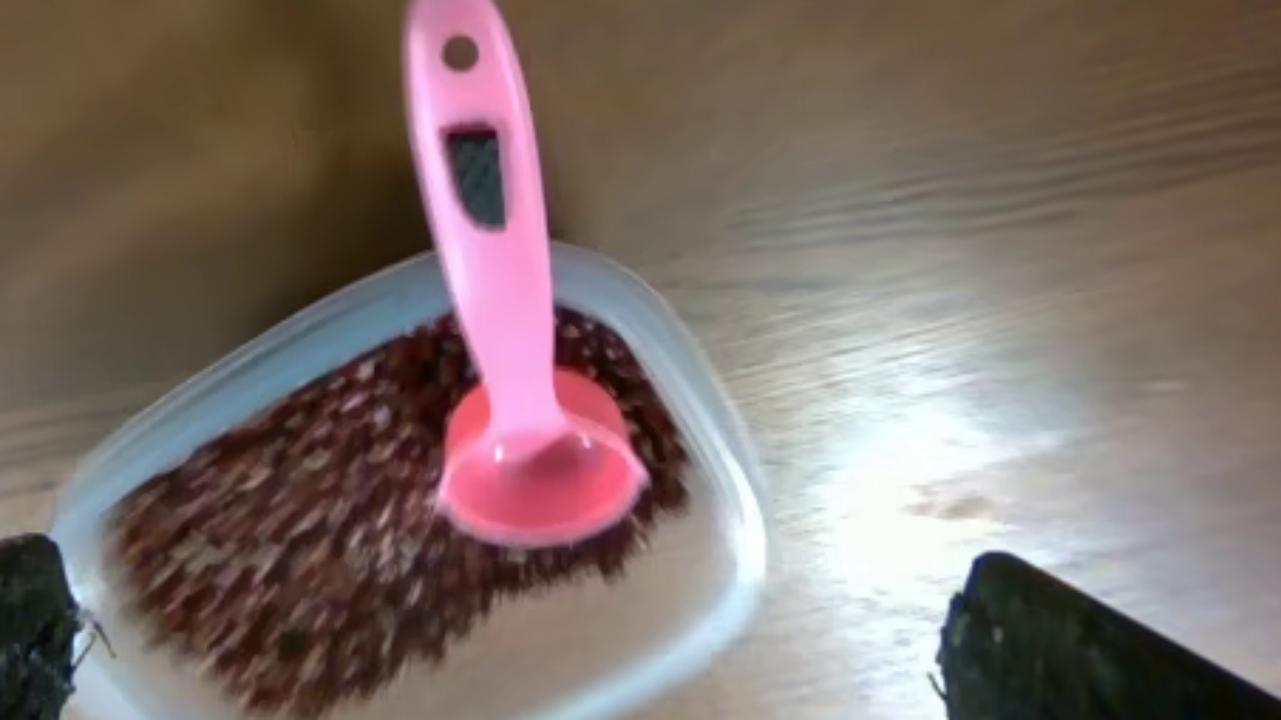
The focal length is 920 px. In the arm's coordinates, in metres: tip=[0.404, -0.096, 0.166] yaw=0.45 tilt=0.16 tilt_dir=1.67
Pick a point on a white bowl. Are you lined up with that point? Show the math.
White bowl: at (590, 644)
Where the gripper would land: (499, 314)
Offset right in the picture ≈ 0.023 m
Offset up in the picture ≈ -0.097 m
Picture right, in the arm's axes = (cos(yaw), sin(yaw)) = (cos(0.45), sin(0.45)) = (0.900, 0.435)
Picture up, in the arm's axes = (-sin(yaw), cos(yaw)) = (-0.435, 0.900)
Move = offset right × picture right + offset up × picture up = 0.023 × (0.900, 0.435) + (-0.097) × (-0.435, 0.900) = (0.063, -0.077) m
Goal = tip + move = (0.404, -0.096) + (0.063, -0.077) = (0.467, -0.173) m
Length of the move = √(0.063² + (-0.077)²) = 0.099 m
Lined up (within 0.02 m)? 0.099 ≥ 0.02, so no
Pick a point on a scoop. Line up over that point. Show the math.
Scoop: at (545, 474)
Where the gripper would land: (499, 314)
Offset right in the picture ≈ 0.011 m
Offset up in the picture ≈ -0.050 m
Picture right, in the arm's axes = (cos(yaw), sin(yaw)) = (cos(0.45), sin(0.45)) = (0.900, 0.435)
Picture up, in the arm's axes = (-sin(yaw), cos(yaw)) = (-0.435, 0.900)
Move = offset right × picture right + offset up × picture up = 0.011 × (0.900, 0.435) + (-0.050) × (-0.435, 0.900) = (0.032, -0.040) m
Goal = tip + move = (0.404, -0.096) + (0.032, -0.040) = (0.436, -0.136) m
Length of the move = √(0.032² + (-0.040)²) = 0.051 m
Lined up already (within 0.02 m)? 0.051 ≥ 0.02, so no
